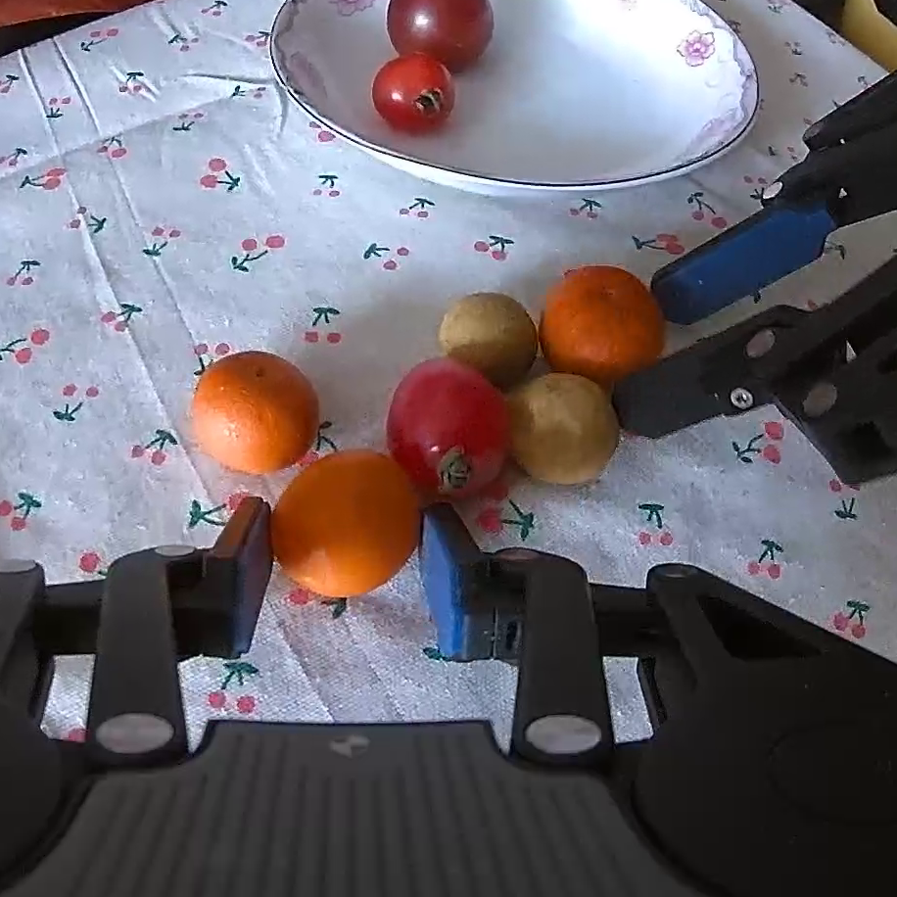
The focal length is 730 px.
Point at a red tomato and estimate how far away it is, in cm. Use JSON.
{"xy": [448, 435], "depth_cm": 15.7}
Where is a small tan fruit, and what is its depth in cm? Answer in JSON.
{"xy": [563, 417], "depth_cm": 16.6}
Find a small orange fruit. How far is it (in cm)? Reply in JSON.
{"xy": [345, 523], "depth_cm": 13.9}
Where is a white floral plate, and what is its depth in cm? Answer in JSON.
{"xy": [606, 81], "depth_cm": 26.6}
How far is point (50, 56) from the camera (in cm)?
28.6
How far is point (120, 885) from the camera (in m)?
0.04
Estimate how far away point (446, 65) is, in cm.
26.1
